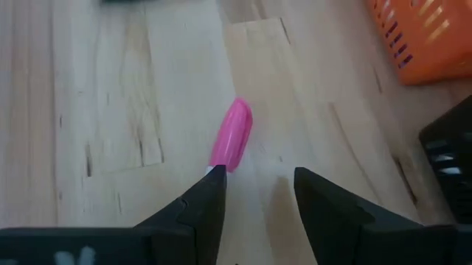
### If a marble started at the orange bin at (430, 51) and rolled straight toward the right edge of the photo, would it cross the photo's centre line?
no

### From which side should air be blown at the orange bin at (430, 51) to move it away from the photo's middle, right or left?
left

